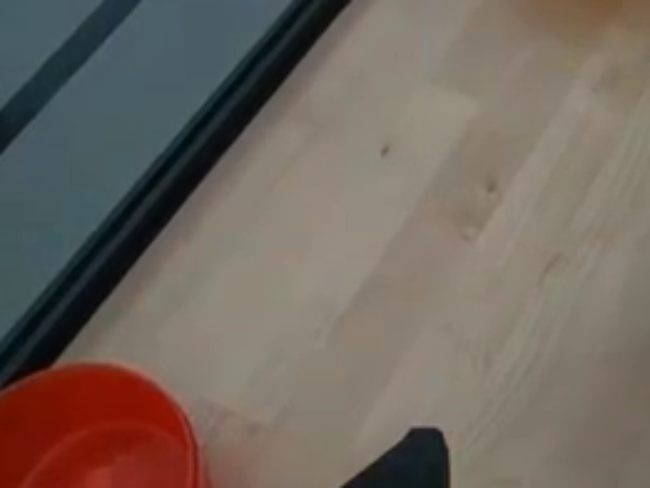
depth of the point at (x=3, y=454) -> It's about 0.413m away.
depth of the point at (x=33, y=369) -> It's about 0.463m away.
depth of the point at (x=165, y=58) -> It's about 1.730m away.
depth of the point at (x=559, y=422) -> It's about 0.384m away.
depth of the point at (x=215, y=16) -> It's about 1.770m away.
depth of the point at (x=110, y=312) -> It's about 0.484m away.
